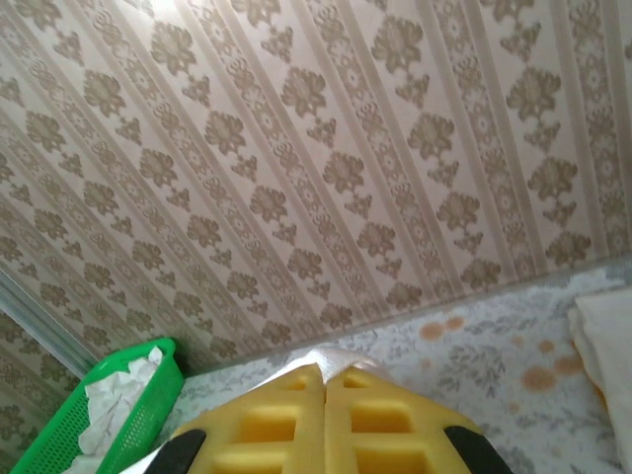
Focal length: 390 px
Distance from camera: which is greater, the spot at pixel (154, 322) or the spot at pixel (489, 98)?
=> The spot at pixel (154, 322) is the farther one.
Depth to the spot at pixel (254, 251), please.
=> The camera is 71.2 centimeters from the spot at pixel (254, 251).
Compute the norm of the vector from the spot at pixel (154, 322) to the spot at pixel (242, 355).
=> I get 20.7 centimeters.
Estimate the camera's range to the spot at pixel (538, 149).
=> The camera is 55.1 centimeters from the spot at pixel (538, 149).
Could you estimate how far the spot at pixel (206, 159) is from the camera?
=> Close to 62.5 centimeters.
How big is the depth gap between the spot at pixel (242, 355) and the spot at pixel (389, 105)?
=> It's 32.2 centimeters farther away.
How far from the spot at pixel (206, 159) is the spot at pixel (489, 98)?
=> The distance is about 43.2 centimeters.
